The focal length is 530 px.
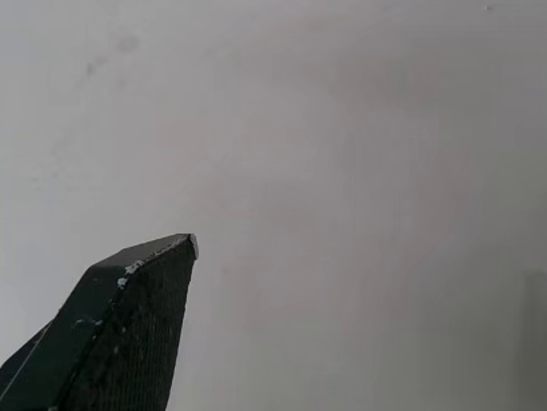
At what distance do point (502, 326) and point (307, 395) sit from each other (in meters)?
0.04

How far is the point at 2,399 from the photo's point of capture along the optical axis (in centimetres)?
5.9

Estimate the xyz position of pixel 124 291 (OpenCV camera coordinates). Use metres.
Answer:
(-0.019, 0.011, 0.071)

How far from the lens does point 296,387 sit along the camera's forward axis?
0.330 feet

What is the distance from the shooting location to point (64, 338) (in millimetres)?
64

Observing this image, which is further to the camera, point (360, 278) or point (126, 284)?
point (360, 278)

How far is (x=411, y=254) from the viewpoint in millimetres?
109

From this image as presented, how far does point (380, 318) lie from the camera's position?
0.341 ft

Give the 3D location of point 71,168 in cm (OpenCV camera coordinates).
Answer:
(-6.2, -1.1, 16.8)

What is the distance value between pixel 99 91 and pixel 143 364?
0.426 feet

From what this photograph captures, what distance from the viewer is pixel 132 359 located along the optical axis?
72 mm

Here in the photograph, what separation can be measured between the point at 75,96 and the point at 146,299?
129mm

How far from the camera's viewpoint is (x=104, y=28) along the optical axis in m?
0.20

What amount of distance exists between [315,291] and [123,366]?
2.00 inches

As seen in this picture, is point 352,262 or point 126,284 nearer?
point 126,284

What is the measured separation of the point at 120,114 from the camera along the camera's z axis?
17.4cm

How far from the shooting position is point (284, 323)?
0.11 m

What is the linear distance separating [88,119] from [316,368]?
11.8 cm

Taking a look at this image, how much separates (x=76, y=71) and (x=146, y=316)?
141 mm

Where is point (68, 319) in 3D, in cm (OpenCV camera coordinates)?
(-2.5, 1.4, 6.7)
